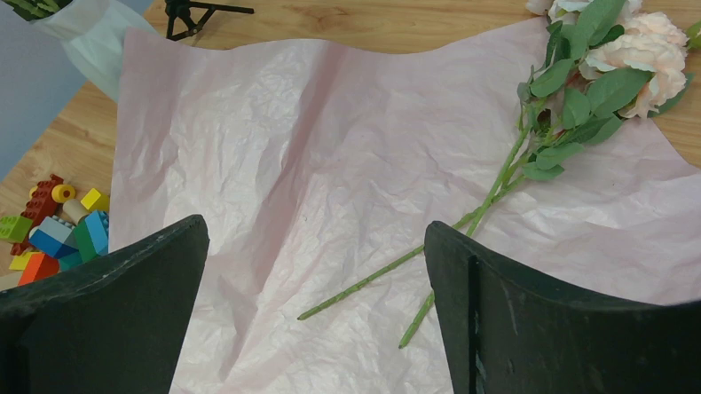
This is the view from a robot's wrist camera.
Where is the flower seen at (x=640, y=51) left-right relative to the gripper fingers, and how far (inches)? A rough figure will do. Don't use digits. right: ten inches
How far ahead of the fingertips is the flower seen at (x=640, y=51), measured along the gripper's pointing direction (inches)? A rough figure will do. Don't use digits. eight inches
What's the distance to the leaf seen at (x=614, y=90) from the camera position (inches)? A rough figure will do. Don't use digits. thirteen inches
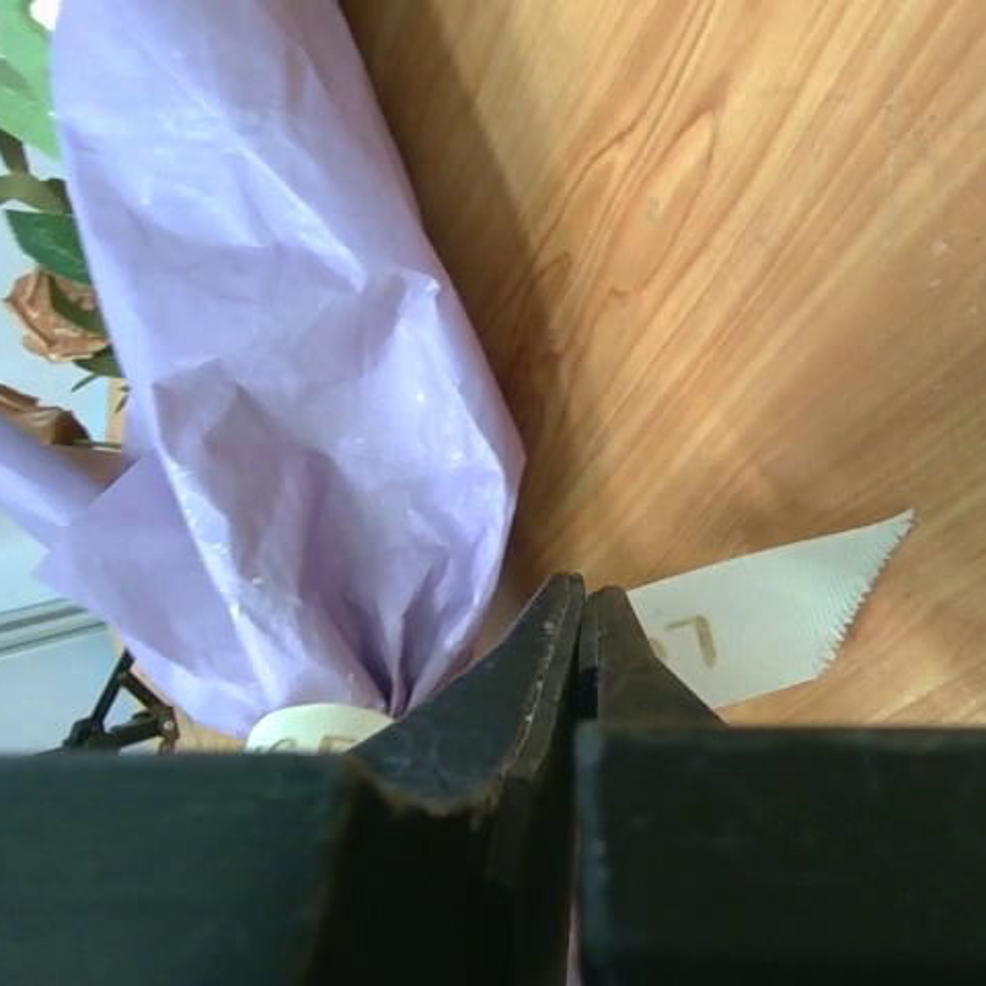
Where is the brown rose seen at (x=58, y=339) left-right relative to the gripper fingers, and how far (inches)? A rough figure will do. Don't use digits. left: ten inches
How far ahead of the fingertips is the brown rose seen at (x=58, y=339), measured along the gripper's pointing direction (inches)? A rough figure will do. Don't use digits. nine inches
